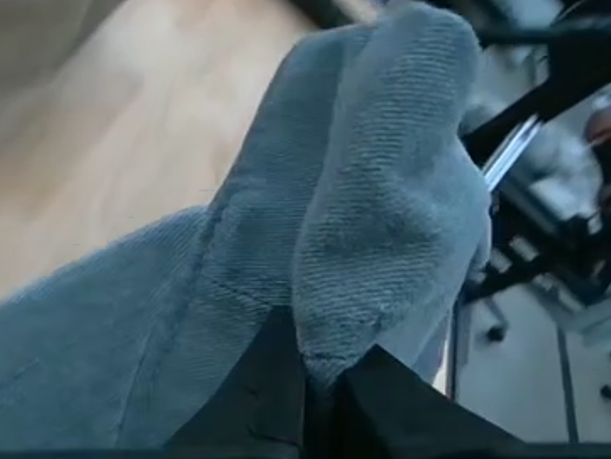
The surface at (557, 305) is how far from the surface at (41, 43)? Answer in m. Format: JSON
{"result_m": 1.972}

How much distance separates the camera from the surface at (200, 100)? Answer in m. Format: JSON
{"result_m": 0.475}

The surface at (41, 43) nearer to the lens than the surface at (408, 143)? Format: JSON
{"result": false}

Is the camera more than 0.081 m away from the surface at (75, 387)? Format: JSON
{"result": true}

distance from camera to the surface at (457, 239)? Answer in m. Format: JSON
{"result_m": 0.101}

Quick one: depth of the surface at (46, 234)? Answer in m. Format: JSON
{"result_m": 0.322}

Estimate the camera's range to the surface at (557, 305). Answer in m. Format: JSON
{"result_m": 1.934}

Kindly provide the distance between the surface at (46, 234) and the surface at (200, 100). Answer in m. Format: JSON
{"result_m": 0.203}

